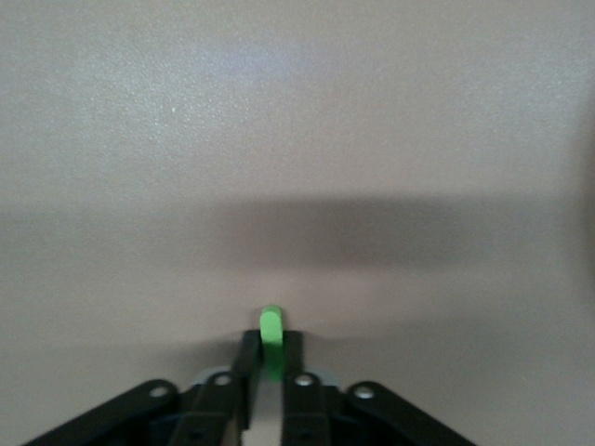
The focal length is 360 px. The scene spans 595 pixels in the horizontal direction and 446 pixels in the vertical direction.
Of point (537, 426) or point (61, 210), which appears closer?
point (61, 210)

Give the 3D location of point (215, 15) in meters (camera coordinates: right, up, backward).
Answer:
(-0.032, 0.080, -0.136)

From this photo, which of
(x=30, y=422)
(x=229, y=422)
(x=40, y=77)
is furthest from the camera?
(x=30, y=422)

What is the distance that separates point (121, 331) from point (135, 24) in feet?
0.413

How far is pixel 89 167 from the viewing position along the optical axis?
5.69 inches

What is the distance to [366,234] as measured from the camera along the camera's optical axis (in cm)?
15.1

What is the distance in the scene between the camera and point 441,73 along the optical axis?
14.1 cm

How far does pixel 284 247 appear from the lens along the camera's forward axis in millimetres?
151

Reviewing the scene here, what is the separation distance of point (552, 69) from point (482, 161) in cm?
4.4

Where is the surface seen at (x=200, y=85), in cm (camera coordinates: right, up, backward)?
(-3.9, 5.5, -14.0)

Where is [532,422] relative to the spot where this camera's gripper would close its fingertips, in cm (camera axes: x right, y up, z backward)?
(12.0, -3.3, -0.4)

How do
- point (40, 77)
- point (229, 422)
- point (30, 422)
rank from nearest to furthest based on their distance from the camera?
point (229, 422) < point (40, 77) < point (30, 422)

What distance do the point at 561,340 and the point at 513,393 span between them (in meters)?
0.033

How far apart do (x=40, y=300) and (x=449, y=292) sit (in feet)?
0.580

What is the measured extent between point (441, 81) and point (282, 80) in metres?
0.063

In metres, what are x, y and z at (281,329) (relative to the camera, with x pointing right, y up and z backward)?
(-0.008, -0.044, -0.149)

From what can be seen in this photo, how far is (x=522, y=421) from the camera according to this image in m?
0.167

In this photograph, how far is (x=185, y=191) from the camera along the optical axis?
5.78 inches

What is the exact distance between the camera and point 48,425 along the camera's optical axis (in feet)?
0.534

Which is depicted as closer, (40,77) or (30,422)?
(40,77)

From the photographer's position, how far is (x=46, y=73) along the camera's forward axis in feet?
0.455

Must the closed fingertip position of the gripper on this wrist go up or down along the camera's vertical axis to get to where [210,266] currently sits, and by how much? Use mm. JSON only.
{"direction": "up", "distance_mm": 42}

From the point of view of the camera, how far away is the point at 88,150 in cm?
14.4

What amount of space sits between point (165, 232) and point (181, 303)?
0.031 meters

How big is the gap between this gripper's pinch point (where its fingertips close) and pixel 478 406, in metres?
0.097

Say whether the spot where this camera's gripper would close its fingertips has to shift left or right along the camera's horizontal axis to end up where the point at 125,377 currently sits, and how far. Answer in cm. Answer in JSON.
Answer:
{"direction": "left", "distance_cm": 6.7}

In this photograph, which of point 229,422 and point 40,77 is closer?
point 229,422
